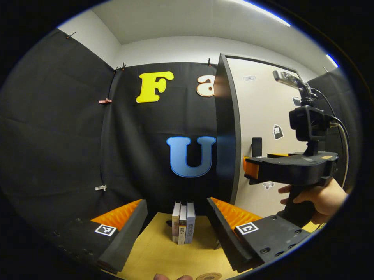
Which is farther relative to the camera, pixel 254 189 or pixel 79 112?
pixel 79 112

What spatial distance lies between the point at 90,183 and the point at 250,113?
945mm

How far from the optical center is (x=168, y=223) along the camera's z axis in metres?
0.62

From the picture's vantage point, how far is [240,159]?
1.097 ft

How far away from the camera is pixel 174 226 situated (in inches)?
16.84

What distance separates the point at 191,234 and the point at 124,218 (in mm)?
530

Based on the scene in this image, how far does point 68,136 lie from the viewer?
45.4 centimetres

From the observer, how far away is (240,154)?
335 millimetres

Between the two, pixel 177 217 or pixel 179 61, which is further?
pixel 179 61

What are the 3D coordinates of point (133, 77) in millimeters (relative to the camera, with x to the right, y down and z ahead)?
(-435, -602, 846)

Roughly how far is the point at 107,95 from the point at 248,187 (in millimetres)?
1106

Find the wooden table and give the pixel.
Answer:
(159, 252)

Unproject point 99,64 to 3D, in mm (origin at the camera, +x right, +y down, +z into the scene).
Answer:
(-663, -696, 619)

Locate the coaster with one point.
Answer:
(209, 276)

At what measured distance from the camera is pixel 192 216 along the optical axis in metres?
0.42

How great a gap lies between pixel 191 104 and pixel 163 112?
0.21 metres

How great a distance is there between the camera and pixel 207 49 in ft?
3.08

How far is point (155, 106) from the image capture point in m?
0.82

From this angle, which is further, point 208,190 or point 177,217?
point 208,190
